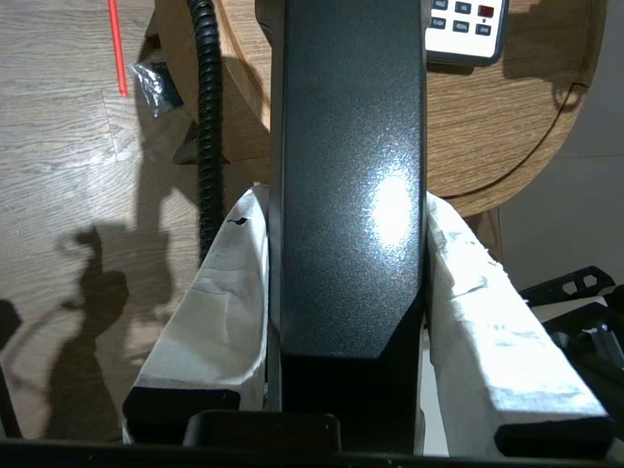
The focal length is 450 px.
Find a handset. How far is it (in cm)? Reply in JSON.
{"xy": [351, 177], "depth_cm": 9.7}
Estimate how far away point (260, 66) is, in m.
0.30
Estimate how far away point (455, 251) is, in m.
0.09
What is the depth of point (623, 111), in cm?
83.6
